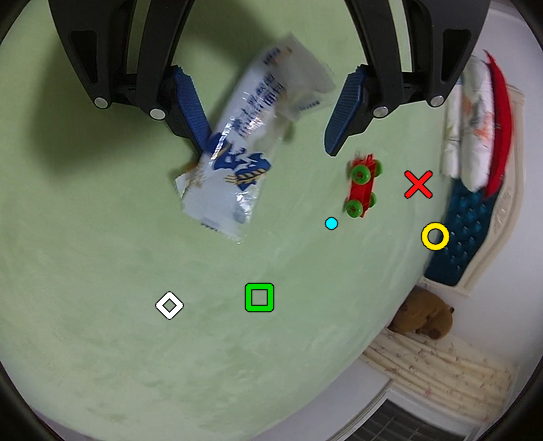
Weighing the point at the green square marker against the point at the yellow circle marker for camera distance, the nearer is the point at the green square marker.
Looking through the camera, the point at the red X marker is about 17 inches away.
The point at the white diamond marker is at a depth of 5 inches.
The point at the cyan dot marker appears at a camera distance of 8 inches.
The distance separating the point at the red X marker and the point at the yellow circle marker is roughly 46 inches.
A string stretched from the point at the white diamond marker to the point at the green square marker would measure 3 inches.
